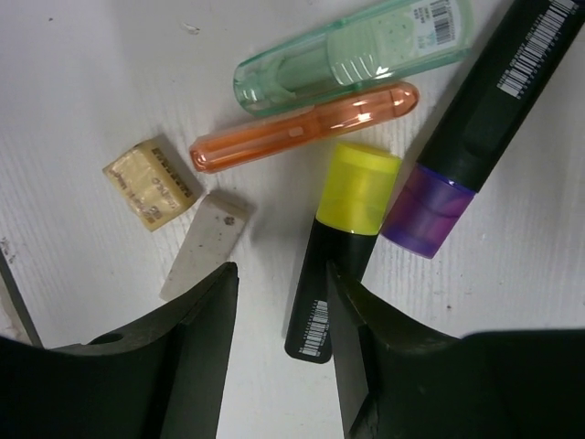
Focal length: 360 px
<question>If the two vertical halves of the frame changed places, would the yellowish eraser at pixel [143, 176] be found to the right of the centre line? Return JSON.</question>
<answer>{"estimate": "yes"}</answer>
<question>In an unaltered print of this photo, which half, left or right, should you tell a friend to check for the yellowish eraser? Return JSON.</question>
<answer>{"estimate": "left"}</answer>
